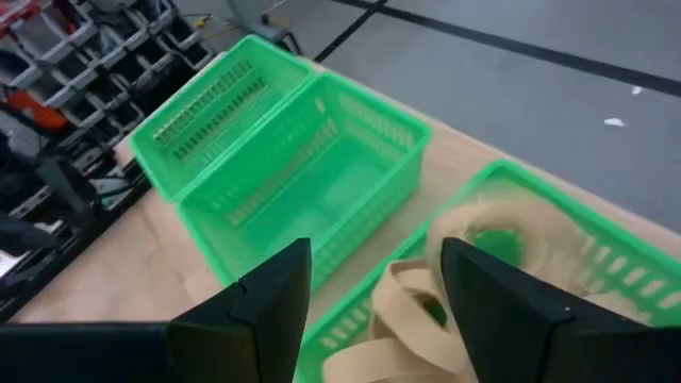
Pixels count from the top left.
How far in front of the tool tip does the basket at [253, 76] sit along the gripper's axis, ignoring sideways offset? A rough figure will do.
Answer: Close to 262 millimetres.
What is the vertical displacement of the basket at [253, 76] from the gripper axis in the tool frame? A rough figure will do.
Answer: Moving 45 millimetres up aligns it.
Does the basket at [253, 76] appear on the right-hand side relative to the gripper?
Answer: No.
